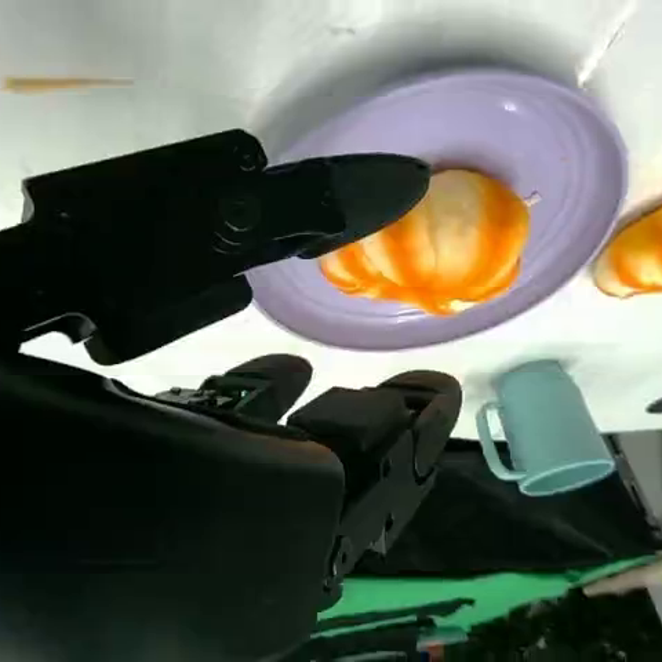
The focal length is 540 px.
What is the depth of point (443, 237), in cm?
24.3
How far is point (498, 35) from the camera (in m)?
0.210
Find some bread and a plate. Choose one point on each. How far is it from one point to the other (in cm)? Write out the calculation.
Bread: at (446, 257), depth ≈ 24.8 cm
Plate: at (562, 152), depth ≈ 25.8 cm
Difference across the image ≈ 7.8 cm
Depth difference = 25.8 - 24.8 = 1.0 cm
Straight-line distance = √(difference across the image² + depth difference²) = √(7.8² + 1.0²) = 7.9 cm
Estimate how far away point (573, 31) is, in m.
0.214
